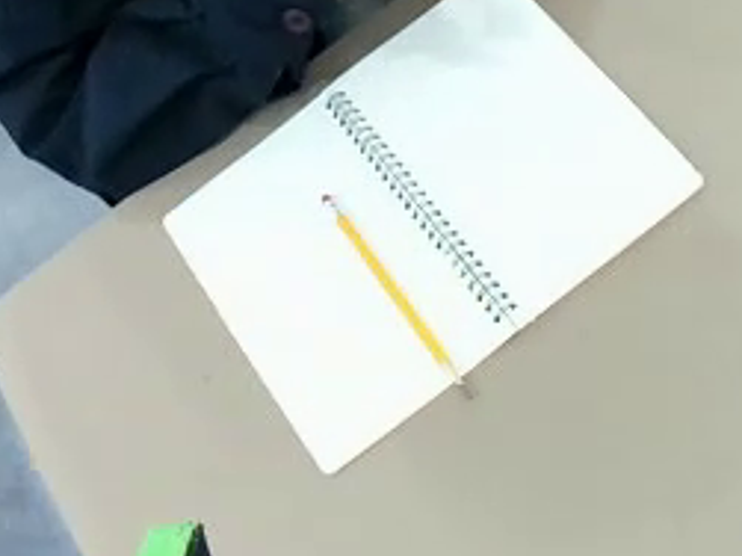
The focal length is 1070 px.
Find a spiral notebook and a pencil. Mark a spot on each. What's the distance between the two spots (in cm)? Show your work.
Spiral notebook: pixel (498, 170), depth ≈ 64.9 cm
Pencil: pixel (430, 341), depth ≈ 62.1 cm
Offset across the image ≈ 10.9 cm
Depth offset = 64.9 - 62.1 = 2.8 cm
Straight-line distance = √(offset across the image² + depth offset²) = √(10.9² + 2.8²) = 11.3 cm
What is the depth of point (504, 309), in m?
0.617
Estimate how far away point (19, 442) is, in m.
1.655
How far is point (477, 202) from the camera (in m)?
0.645
